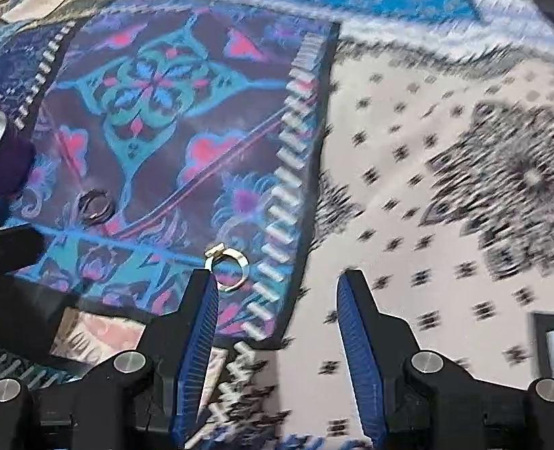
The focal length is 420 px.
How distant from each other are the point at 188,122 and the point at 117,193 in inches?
2.26

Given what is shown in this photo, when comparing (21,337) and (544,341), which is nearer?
(544,341)

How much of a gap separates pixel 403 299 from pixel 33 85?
11.51 inches

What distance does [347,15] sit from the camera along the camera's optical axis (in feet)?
1.09

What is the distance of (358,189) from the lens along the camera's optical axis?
19.7cm

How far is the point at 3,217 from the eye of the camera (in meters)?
0.18

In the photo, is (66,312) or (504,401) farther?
(66,312)

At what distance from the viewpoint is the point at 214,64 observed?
0.802 ft

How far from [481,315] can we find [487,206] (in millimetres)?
48

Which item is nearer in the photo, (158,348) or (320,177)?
(158,348)

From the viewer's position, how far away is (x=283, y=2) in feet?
1.13

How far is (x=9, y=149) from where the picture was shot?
217mm

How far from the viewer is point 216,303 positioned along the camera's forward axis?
0.396ft

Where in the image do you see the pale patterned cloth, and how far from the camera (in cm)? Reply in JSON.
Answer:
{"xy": [523, 173], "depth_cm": 15.5}

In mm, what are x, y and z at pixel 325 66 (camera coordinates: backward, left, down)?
(-227, -28, -91)

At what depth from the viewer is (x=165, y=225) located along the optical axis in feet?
0.71

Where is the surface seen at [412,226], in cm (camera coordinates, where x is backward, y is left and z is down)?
(-16.7, -5.6, 0.1)
